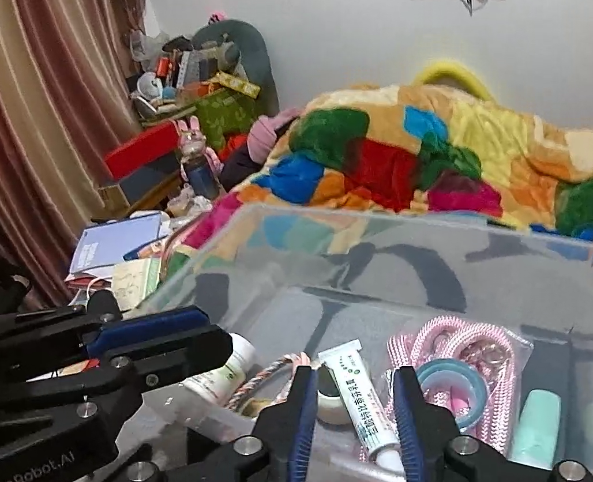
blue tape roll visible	Y.
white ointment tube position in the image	column 360, row 399
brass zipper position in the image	Not in this picture.
